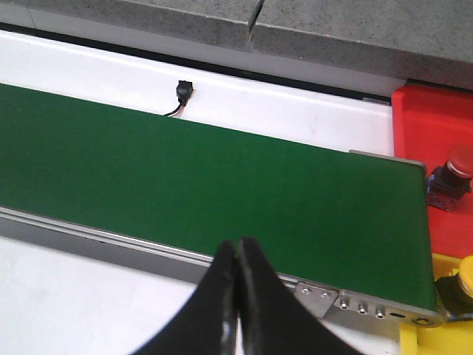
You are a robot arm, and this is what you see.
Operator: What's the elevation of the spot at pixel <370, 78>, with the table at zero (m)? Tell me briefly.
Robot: It's 0.035 m up.
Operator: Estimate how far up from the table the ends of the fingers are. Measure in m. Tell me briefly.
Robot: The drop is 0.239 m.
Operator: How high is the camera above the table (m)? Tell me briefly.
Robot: The camera is at 0.352 m.
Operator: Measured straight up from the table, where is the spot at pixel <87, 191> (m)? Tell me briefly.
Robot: Its height is 0.066 m.
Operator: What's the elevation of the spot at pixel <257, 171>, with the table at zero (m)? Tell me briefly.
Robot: It's 0.069 m up.
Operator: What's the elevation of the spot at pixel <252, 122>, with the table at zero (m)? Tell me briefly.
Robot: It's 0.000 m up.
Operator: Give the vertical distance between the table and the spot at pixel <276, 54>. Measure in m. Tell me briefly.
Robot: Its height is 0.051 m.
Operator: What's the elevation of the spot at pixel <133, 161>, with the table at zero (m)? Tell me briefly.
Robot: Its height is 0.067 m.
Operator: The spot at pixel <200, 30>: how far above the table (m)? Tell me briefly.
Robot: Its height is 0.066 m.
